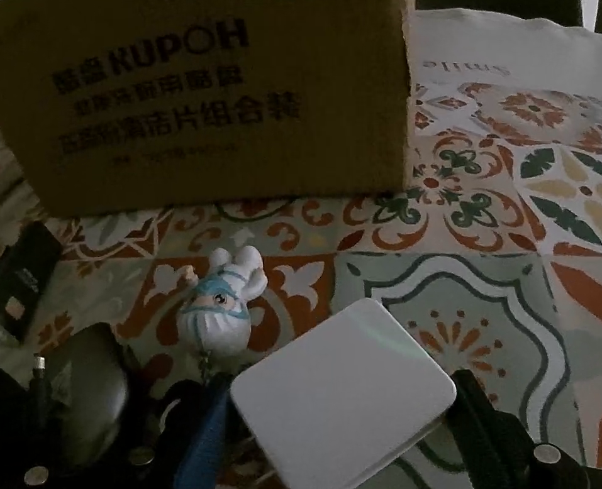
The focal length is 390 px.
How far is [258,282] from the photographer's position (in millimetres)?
147

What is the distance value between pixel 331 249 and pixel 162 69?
0.108 meters

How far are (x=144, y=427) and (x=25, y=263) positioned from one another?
0.123 meters

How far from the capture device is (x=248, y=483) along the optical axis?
106 millimetres

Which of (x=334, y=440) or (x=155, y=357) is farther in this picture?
(x=155, y=357)

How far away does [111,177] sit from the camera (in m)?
0.194

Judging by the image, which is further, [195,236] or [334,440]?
[195,236]

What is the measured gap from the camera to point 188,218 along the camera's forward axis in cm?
20.3

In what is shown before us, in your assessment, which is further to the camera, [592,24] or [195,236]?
[592,24]

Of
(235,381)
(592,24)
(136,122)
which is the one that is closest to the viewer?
(235,381)

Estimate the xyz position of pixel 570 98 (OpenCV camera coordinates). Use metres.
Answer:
(0.214, -0.125, 0.244)

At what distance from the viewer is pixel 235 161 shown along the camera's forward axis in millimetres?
179

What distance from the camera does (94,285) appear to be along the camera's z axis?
7.18 inches

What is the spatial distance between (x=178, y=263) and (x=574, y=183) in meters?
0.214

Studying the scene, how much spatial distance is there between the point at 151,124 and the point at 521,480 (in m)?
0.188

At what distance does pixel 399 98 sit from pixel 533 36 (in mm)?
386

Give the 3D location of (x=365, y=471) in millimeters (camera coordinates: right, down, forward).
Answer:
(15, 55, 82)

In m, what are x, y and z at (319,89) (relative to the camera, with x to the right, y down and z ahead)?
(0.006, -0.062, 0.147)

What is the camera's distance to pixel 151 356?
146 millimetres

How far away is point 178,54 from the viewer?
0.140 metres

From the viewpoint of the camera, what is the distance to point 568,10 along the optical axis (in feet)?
1.633

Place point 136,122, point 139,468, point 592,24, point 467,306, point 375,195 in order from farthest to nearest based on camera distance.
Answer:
point 592,24 → point 375,195 → point 136,122 → point 467,306 → point 139,468

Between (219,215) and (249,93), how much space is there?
0.230 ft
